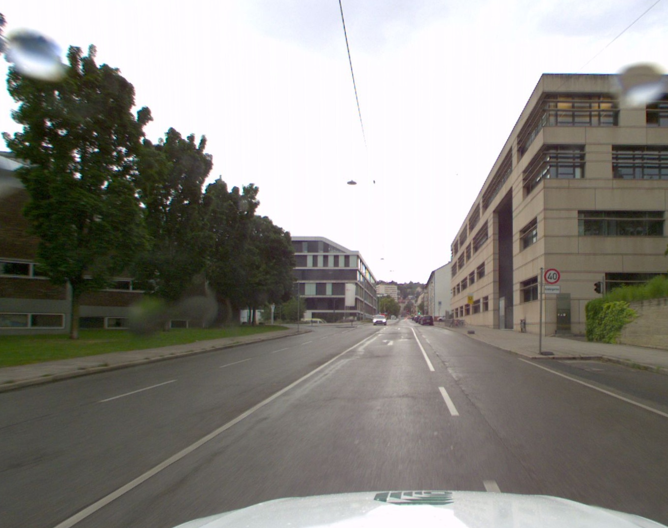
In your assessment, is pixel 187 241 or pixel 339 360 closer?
pixel 339 360

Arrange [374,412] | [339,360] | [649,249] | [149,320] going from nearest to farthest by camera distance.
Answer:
[374,412] < [339,360] < [649,249] < [149,320]

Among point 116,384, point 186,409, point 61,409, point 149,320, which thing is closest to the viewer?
point 186,409

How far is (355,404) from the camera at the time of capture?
791 centimetres

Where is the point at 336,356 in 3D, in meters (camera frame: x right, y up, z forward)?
(0.21, -3.37, 17.58)

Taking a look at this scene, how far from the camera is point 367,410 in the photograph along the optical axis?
7192 mm

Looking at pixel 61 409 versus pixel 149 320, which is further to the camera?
pixel 149 320

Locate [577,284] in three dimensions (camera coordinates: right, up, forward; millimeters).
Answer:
(16408, -1294, 29999)

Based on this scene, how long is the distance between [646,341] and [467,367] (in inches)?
407

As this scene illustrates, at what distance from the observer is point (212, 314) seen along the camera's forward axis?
5874 centimetres

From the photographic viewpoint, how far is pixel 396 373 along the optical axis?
38.9 ft

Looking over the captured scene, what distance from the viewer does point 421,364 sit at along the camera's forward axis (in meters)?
14.0

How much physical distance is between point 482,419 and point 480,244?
194 ft

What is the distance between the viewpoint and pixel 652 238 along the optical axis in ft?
97.0

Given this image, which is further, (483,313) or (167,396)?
(483,313)

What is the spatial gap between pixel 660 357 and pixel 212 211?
1469 inches

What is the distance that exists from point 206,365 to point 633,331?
17440 millimetres

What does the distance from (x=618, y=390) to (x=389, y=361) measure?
24.6 ft

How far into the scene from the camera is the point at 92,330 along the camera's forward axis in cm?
3398

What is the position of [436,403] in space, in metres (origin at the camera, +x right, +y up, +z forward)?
(1.76, -2.31, 7.70)

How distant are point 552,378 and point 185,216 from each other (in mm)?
32752

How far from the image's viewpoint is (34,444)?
6240 millimetres

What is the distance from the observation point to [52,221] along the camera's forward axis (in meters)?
24.3
